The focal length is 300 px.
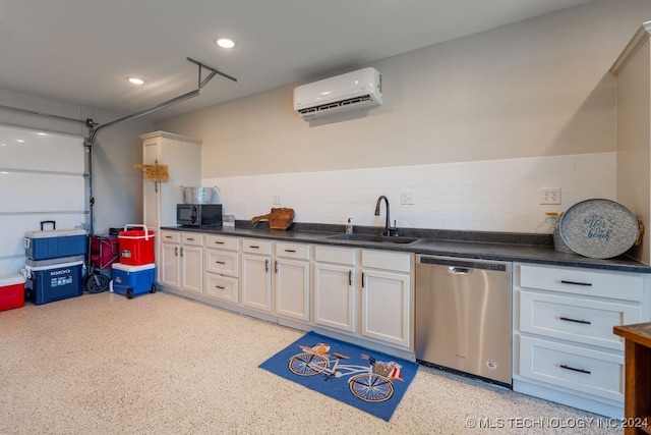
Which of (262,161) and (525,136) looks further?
(262,161)

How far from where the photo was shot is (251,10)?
2230mm

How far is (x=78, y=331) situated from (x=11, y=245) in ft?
6.49

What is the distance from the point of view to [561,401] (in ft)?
5.87

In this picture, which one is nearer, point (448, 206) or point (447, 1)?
point (447, 1)

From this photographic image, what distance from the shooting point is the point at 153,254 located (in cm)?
400

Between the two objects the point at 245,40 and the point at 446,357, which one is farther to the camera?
the point at 245,40

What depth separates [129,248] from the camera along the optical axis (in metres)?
3.82

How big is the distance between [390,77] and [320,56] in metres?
0.70

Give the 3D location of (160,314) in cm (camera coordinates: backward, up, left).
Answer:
(-317, -102, 175)

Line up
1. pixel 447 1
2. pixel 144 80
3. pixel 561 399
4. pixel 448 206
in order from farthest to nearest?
pixel 144 80
pixel 448 206
pixel 447 1
pixel 561 399

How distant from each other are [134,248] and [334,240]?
2807mm

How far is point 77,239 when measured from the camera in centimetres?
381

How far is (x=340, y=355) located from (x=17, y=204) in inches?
171

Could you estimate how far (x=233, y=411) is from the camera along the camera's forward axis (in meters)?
1.72

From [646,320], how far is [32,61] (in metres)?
5.28

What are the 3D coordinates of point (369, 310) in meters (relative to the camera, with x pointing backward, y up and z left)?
(-2.36, -0.73, -0.35)

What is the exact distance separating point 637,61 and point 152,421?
341 centimetres

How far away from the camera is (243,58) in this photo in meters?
2.96

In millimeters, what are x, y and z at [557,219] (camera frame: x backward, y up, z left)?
(-2105, -14, -1633)

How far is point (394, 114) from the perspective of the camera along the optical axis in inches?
112

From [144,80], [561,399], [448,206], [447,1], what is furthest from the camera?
[144,80]

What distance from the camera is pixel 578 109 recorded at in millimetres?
2145
